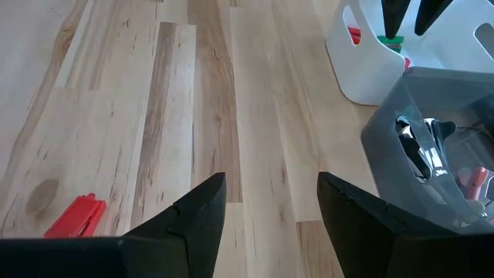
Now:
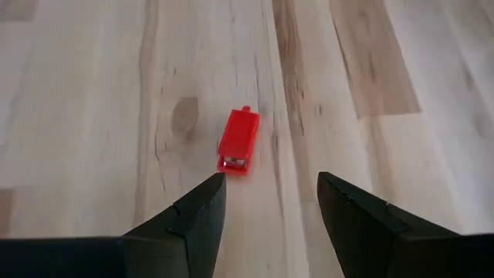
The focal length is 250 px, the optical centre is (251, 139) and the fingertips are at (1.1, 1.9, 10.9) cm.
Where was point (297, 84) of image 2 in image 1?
[149, 174]
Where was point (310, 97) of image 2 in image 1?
[156, 186]
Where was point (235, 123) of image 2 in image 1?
[74, 209]
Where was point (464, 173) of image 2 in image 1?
[263, 252]
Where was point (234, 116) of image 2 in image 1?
[76, 202]
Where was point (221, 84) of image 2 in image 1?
[84, 170]
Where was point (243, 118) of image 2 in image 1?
[85, 204]
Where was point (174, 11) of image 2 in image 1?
[62, 102]
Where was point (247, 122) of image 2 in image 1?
[85, 208]
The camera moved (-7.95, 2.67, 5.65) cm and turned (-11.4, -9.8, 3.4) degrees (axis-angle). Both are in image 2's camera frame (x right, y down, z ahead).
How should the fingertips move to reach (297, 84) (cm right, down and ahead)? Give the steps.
Match in image 1: (149, 174)
Lens distortion: small
With the camera's turn undone = (149, 174) rotated by (11.4, 9.8, -3.4) degrees = (198, 128)
Parallax in x = 198 - 297 = -99 px
Pixels from centre = 198 - 251 = -53 px
Depth = (focal length * move right - pixels from centre * move ahead) / parallax = (250 * (-7.95) - (-53) * 5.65) / (-99) = (-1987.5 - (-299.45)) / (-99) = -1688.05 / (-99) = 17.1 cm
Right of the camera = (x - centre x) * depth / focal length = (297 - 251) * 17.1 / 250 = 3.1 cm
Down from the camera = (y - centre y) * depth / focal length = (84 - 139) * 17.1 / 250 = -3.8 cm
Offset = (right, down, depth) - fingertips = (3.1, -3.8, 17.1) - (1.1, 1.9, 10.9) = (2.0, -5.7, 6.2) cm
Between the fingers? no
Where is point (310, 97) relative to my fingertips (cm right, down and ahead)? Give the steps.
Match in image 1: (156, 186)
Lens distortion: small
With the camera's turn undone = (156, 186) rotated by (11.4, 9.8, -3.4) degrees = (205, 139)
Parallax in x = 205 - 310 = -105 px
Pixels from centre = 205 - 251 = -46 px
Depth = (focal length * move right - pixels from centre * move ahead) / parallax = (250 * (-7.95) - (-46) * 5.65) / (-105) = (-1987.5 - (-259.9)) / (-105) = -1727.6 / (-105) = 16.5 cm
Right of the camera = (x - centre x) * depth / focal length = (310 - 251) * 16.5 / 250 = 3.9 cm
Down from the camera = (y - centre y) * depth / focal length = (97 - 139) * 16.5 / 250 = -2.8 cm
Offset = (right, down, depth) - fingertips = (3.9, -2.8, 16.5) - (1.1, 1.9, 10.9) = (2.8, -4.7, 5.6) cm
Between the fingers? no
